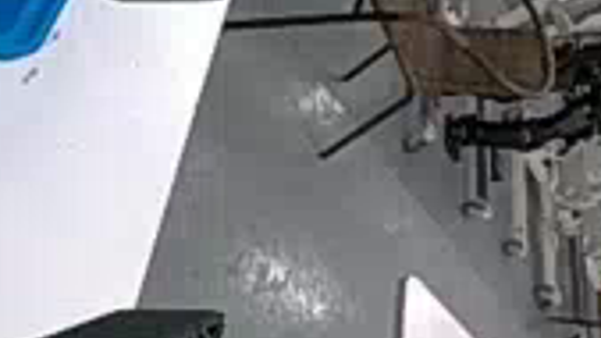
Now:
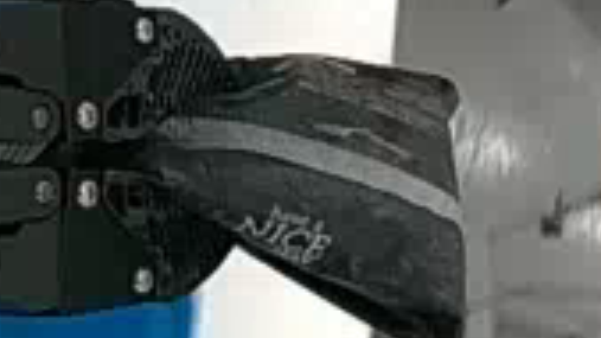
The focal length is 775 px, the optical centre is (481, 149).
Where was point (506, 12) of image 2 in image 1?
[328, 167]
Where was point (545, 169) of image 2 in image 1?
[341, 335]
